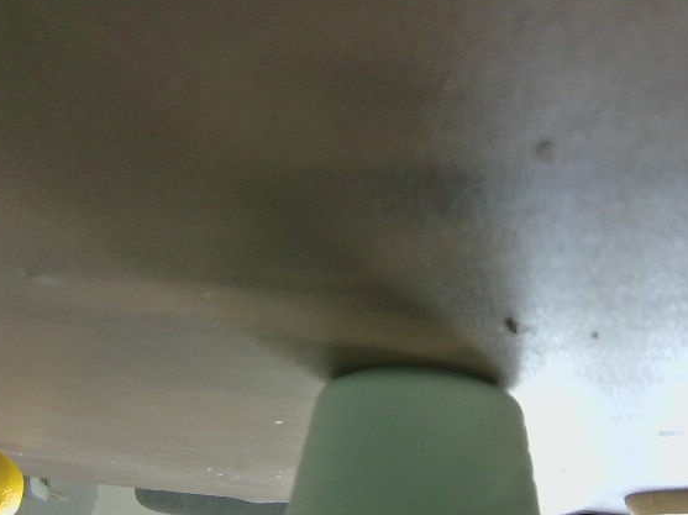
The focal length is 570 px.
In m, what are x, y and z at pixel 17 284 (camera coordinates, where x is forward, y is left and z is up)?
(0.120, 0.068, -0.006)

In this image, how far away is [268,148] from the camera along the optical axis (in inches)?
2.70

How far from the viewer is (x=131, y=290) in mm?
117

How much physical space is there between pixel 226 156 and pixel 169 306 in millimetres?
62

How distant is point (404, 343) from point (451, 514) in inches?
1.43

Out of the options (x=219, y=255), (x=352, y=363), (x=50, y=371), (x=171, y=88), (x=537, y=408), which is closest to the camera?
(x=171, y=88)

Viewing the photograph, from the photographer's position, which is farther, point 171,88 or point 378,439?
point 378,439

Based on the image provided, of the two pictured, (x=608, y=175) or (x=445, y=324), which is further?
(x=445, y=324)

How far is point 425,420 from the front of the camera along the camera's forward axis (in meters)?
0.131

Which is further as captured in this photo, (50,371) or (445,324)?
(50,371)

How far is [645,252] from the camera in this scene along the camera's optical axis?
81 millimetres

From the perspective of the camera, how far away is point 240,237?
0.296 feet

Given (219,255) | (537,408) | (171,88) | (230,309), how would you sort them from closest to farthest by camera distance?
(171,88), (219,255), (230,309), (537,408)

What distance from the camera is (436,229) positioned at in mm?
81

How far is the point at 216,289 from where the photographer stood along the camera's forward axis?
0.366 ft

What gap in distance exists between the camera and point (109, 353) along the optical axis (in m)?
0.164

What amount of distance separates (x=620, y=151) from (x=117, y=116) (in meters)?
0.057

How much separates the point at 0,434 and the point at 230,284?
0.355m

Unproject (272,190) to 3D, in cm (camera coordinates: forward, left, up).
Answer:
(7.7, 1.0, 0.9)

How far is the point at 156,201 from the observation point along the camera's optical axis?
83 mm

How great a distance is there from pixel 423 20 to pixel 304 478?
0.116 metres

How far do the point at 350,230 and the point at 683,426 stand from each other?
148 mm

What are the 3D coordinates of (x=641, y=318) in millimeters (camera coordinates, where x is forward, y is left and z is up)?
(102, -54, -11)
